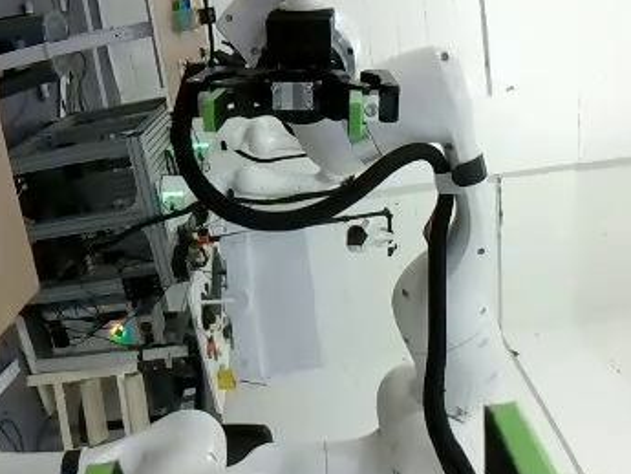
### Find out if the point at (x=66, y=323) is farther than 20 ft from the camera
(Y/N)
N

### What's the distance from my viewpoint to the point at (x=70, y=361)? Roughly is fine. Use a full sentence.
Seen from the camera, the point at (x=70, y=361) lies at a depth of 9 ft.

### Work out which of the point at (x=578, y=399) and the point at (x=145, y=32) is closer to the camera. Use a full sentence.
Of the point at (x=145, y=32) and the point at (x=578, y=399), the one nearer the lens is the point at (x=145, y=32).

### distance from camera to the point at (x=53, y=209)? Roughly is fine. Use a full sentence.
From the lens, the point at (x=53, y=209) is about 9 ft away.

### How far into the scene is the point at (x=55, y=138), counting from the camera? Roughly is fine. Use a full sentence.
The point at (x=55, y=138) is at a depth of 8 ft.

